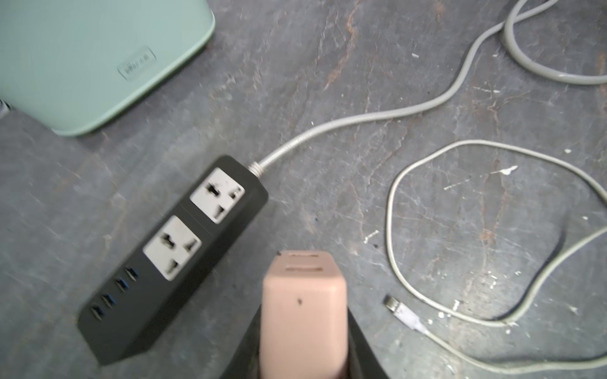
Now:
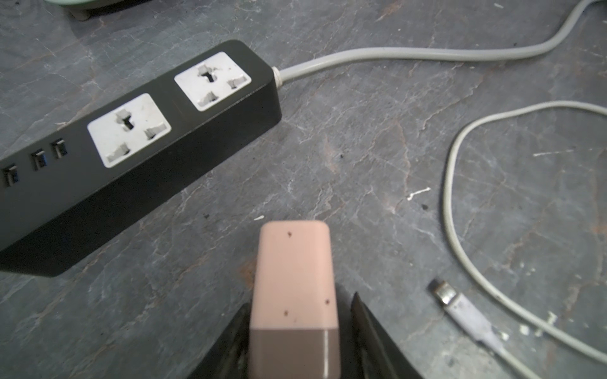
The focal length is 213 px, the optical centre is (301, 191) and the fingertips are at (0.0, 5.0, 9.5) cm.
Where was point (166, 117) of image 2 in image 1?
[194, 233]
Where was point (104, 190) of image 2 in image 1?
[171, 295]
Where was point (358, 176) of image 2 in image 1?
[330, 232]
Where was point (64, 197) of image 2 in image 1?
[148, 307]
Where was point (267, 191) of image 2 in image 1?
[271, 258]
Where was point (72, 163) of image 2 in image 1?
[144, 282]
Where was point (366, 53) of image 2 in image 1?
[320, 130]
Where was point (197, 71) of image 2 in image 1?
[205, 189]
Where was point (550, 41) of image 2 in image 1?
[452, 88]
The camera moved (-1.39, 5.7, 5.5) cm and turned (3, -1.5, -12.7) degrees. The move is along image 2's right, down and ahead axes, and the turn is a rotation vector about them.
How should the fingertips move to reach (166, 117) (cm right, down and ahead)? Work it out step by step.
In image 1: (194, 233)
Lens distortion: small
With the camera's turn undone = (194, 233) rotated by (-3, 1.5, 12.7) degrees = (192, 220)
Parallax in y = 220 − 117 = 103 px
Pixels from centre = 220 − 191 = 29 px
Depth = (focal length × move down − pixels from centre × move ahead) / parallax = (213 × 5.7 − 29 × 5.5) / 103 = (1214.1 − 159.5) / 103 = 1054.6 / 103 = 10.2 cm
Right of the camera ≈ -6.5 cm
Down from the camera ≈ -3.3 cm
Offset = (right, down, depth) − fingertips = (-6.5, -3.3, 10.2) − (0.0, 5.0, 9.5) = (-6.5, -8.3, 0.7) cm
Between the fingers? no
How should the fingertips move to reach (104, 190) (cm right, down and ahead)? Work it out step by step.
In image 1: (171, 295)
Lens distortion: small, but non-square pixels can throw off triangulation
Depth ≈ 9.8 cm
Right of the camera = (x − centre x) × depth / focal length = (104 − 301) × 9.8 / 213 = -9.1 cm
Down from the camera = (y − centre y) × depth / focal length = (190 − 191) × 9.8 / 213 = 0.0 cm
Offset = (right, down, depth) − fingertips = (-9.1, 0.0, 9.8) − (0.0, 5.0, 9.5) = (-9.1, -5.0, 0.3) cm
Between the fingers? no
